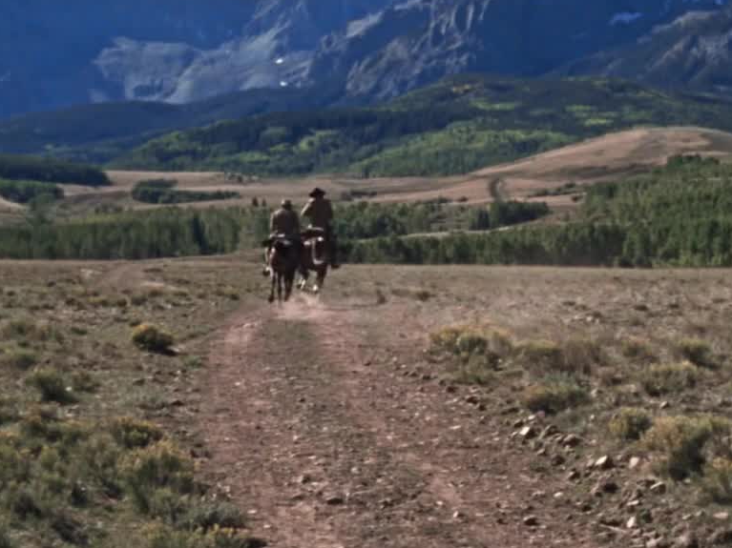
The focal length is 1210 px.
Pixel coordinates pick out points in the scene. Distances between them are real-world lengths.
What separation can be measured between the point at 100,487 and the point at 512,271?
54845 millimetres

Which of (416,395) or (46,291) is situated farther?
(46,291)

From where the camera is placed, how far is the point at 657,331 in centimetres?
2829

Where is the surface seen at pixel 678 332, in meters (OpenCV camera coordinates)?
(7.22, 1.35, 27.69)

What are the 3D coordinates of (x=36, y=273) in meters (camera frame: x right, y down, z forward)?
(-16.58, -0.08, 62.40)

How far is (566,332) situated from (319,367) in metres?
5.97

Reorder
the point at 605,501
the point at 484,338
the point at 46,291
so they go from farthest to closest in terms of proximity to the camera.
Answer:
the point at 46,291 → the point at 484,338 → the point at 605,501

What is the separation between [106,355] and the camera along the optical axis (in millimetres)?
27693

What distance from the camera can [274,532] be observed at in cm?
1412

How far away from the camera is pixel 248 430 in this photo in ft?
63.9

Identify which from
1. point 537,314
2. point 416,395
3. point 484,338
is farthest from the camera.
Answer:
point 537,314

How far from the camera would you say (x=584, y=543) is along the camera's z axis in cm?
1345

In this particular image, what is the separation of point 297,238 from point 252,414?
18252mm

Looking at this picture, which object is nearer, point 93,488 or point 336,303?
point 93,488

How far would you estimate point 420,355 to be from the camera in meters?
26.4

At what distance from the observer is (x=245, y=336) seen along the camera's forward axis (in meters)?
30.8

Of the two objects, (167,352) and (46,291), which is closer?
(167,352)

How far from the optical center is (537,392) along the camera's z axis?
19673mm

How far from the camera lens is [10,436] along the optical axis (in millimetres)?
18169

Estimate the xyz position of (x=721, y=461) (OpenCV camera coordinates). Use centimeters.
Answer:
(431, 227, 1452)

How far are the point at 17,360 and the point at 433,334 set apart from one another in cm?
918

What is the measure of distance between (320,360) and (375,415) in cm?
606

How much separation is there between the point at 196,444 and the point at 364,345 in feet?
33.3
